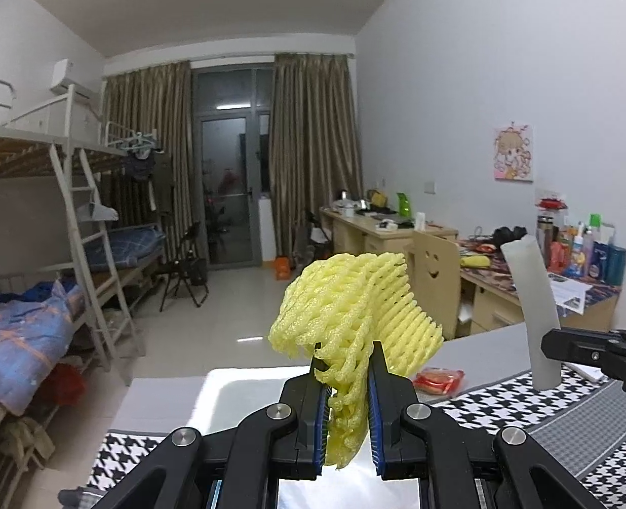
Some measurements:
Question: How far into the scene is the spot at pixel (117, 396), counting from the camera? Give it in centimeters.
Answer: 144.5 centimeters

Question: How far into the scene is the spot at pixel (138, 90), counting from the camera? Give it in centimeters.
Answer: 315.1 centimeters

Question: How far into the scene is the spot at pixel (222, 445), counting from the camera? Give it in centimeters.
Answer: 6.9 centimeters

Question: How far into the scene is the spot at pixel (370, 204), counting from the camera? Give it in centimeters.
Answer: 309.4 centimeters

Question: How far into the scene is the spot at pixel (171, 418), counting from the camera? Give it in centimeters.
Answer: 40.4 centimeters

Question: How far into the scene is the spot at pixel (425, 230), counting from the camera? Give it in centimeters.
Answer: 197.4 centimeters

